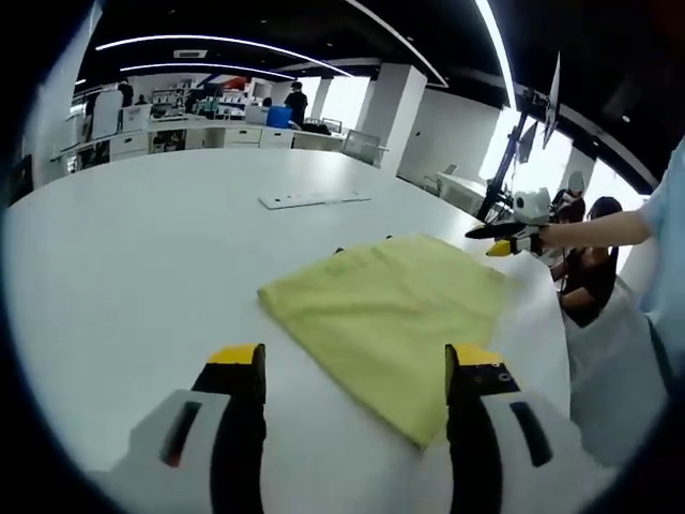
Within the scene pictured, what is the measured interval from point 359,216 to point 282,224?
16.8cm

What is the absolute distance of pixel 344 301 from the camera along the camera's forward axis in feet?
0.738

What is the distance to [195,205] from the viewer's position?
1.024 ft

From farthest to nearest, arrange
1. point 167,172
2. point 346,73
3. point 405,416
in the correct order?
point 346,73 → point 167,172 → point 405,416

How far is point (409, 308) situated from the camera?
0.244 meters

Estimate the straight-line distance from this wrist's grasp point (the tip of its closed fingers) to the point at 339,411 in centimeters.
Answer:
6.6

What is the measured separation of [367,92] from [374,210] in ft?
17.911

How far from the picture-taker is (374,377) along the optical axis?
0.162m

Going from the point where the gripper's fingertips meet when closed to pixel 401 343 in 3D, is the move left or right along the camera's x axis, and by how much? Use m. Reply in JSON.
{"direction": "right", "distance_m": 0.049}

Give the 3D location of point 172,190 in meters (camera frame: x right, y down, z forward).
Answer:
(-0.364, -0.124, 0.334)

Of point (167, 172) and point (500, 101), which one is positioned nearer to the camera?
point (167, 172)

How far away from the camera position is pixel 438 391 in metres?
0.158

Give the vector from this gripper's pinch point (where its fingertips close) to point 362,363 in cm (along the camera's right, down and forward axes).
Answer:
(1.0, 4.3, 4.7)

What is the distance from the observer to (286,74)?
528.3cm

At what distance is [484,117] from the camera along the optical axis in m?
3.564

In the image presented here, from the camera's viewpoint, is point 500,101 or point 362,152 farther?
point 500,101

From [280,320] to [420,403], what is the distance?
13.9 centimetres

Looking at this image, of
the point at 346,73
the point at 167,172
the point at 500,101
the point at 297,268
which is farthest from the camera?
the point at 346,73

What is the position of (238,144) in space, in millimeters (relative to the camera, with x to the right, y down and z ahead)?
(-1102, -1027, 1779)

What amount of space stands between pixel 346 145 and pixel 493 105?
139.54 inches

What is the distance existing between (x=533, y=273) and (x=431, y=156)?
4.710m

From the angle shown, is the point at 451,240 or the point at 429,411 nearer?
the point at 429,411

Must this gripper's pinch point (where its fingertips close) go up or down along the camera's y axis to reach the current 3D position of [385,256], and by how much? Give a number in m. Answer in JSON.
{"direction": "up", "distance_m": 0.043}

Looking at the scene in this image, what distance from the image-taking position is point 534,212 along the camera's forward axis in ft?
1.059

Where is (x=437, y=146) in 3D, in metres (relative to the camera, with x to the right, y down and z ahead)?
(1.854, -2.321, 4.350)

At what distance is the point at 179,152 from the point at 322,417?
892 millimetres

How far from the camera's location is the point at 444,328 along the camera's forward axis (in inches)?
9.06
